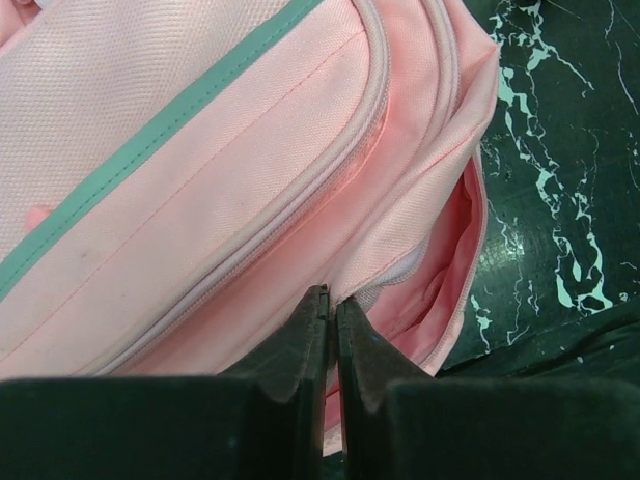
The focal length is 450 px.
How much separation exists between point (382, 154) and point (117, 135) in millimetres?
101

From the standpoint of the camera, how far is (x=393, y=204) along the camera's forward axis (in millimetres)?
137

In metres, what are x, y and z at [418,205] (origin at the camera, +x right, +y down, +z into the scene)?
(0.030, -0.010, 0.135)

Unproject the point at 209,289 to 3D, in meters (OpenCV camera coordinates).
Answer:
(-0.041, 0.019, 0.168)

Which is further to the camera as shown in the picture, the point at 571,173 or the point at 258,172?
the point at 571,173

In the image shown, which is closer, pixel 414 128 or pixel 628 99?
pixel 414 128

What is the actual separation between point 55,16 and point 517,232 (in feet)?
0.95

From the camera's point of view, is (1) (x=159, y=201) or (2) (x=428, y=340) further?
(2) (x=428, y=340)

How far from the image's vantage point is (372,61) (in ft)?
0.49

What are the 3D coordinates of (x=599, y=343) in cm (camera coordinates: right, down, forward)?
(21.0, 7.8, 32.5)

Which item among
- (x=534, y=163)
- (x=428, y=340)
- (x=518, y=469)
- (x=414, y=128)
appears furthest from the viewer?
(x=534, y=163)

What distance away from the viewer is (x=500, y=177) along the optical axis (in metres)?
0.31

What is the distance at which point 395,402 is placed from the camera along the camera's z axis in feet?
0.11

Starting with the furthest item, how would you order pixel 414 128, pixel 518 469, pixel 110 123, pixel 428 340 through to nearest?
1. pixel 428 340
2. pixel 110 123
3. pixel 414 128
4. pixel 518 469

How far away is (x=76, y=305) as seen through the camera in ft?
0.58

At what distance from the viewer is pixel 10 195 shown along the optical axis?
0.595 feet

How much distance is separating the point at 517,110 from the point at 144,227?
262 mm

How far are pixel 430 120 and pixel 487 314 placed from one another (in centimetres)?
20.9

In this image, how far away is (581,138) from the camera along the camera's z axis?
31.3 centimetres

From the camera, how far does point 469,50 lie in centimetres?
15.3

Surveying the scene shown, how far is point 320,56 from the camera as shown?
155mm

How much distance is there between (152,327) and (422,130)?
12.3 centimetres

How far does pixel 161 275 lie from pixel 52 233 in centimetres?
4.8
